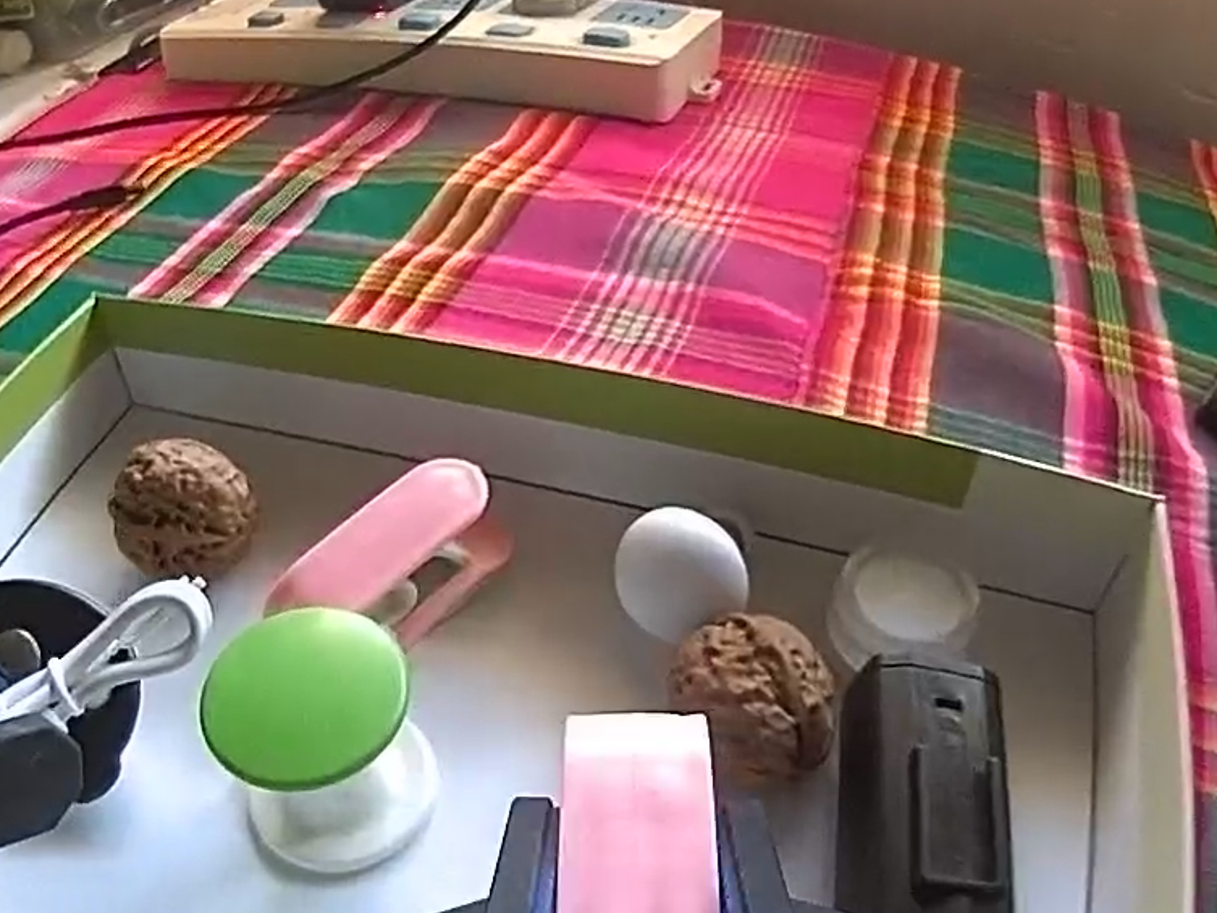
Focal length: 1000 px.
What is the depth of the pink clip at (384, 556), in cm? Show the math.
Physical span ≈ 2.6 cm
Edges: (352, 516), (438, 623)
Span in the image = √((438 − 352)² + (623 − 516)²) = 137 px
Distance = focal length × physical span / span in the image = 1000 × 2.6 / 137 = 19.0 cm
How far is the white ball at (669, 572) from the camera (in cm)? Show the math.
Physical span ≈ 2.4 cm
Edges: (619, 597), (736, 541)
Span in the image = √((736 − 619)² + (597 − 541)²) = 130 px
Distance = focal length × physical span / span in the image = 1000 × 2.4 / 130 = 18.5 cm
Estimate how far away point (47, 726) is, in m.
0.12
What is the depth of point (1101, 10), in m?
0.40
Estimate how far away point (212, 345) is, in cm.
21.0
